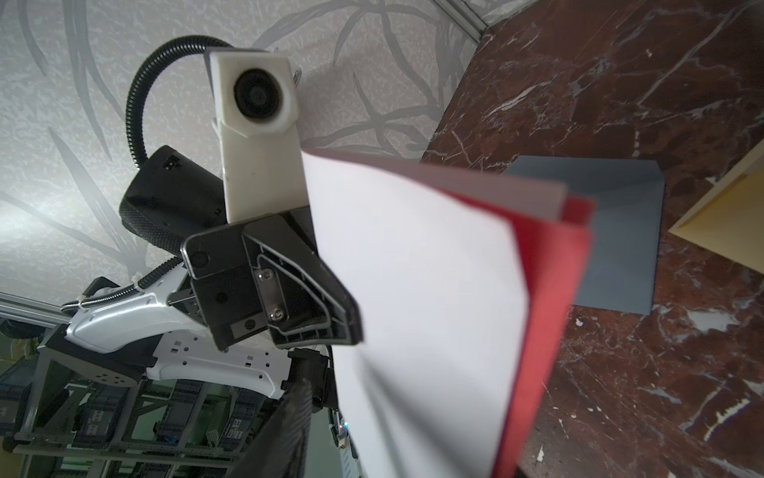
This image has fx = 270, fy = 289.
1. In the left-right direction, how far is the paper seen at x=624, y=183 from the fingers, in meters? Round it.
Close to 0.23 m right.
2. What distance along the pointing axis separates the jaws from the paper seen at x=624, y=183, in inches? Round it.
7 in in the pointing direction.
